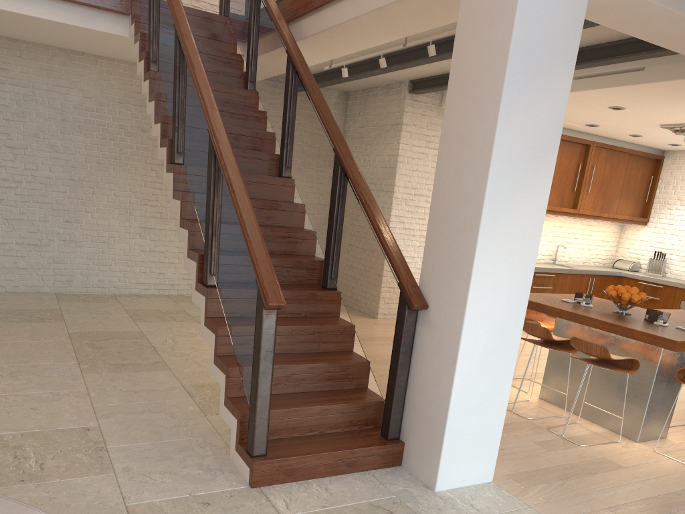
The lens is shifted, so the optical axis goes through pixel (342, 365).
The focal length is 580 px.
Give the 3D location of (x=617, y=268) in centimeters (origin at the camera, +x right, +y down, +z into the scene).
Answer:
(462, -163, 979)

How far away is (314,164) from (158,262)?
418 cm

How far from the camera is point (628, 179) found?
9043mm

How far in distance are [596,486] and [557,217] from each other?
6433mm

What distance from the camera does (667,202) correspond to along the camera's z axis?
361 inches

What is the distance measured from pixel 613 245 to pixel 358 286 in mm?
7592

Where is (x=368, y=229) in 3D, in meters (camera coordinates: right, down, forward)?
(0.17, -0.89, 3.81)

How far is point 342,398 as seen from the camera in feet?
12.3

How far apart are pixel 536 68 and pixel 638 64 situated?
10.2 ft

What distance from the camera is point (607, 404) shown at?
476cm

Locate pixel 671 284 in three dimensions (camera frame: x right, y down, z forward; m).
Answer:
(4.82, -1.19, 8.53)

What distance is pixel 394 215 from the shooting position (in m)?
7.69

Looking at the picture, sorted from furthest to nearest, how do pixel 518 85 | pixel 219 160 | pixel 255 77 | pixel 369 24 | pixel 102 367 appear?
pixel 255 77, pixel 102 367, pixel 369 24, pixel 219 160, pixel 518 85

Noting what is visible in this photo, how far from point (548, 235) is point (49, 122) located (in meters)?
7.09

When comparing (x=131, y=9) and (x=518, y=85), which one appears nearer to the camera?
(x=518, y=85)

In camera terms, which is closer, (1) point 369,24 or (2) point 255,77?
(1) point 369,24

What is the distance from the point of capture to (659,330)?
13.7ft

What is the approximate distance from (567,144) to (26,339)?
7330 millimetres

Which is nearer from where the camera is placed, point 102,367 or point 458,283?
point 458,283

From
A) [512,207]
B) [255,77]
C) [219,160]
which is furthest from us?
[255,77]

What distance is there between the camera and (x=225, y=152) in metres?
3.49

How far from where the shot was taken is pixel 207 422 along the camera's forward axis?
401 cm

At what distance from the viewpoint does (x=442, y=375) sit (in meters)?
3.29
